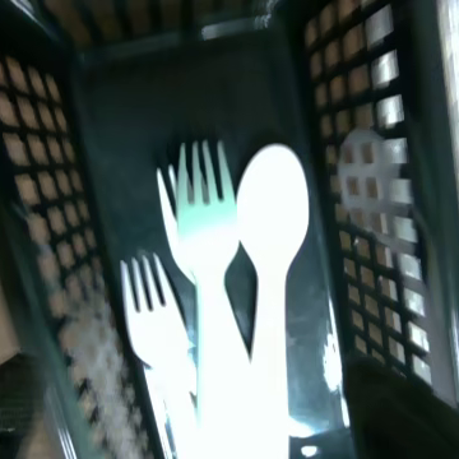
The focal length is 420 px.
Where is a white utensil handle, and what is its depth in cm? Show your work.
Pixel: (269, 365)
Opposite edges: (251, 366), (285, 365)
Size in the image = √((285 − 251)² + (366 − 365)²) = 34 px
Actual size ≈ 1.6 cm
Distance = focal length × actual size / size in the image = 420 × 1.6 / 34 = 19.8 cm
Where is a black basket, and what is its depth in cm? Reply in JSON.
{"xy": [91, 82], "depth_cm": 18.4}
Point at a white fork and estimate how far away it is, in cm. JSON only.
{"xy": [207, 212], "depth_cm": 18.9}
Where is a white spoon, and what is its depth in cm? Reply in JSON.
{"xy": [272, 193], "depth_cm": 18.6}
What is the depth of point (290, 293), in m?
0.199
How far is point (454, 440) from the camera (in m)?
0.059
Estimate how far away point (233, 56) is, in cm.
18.3
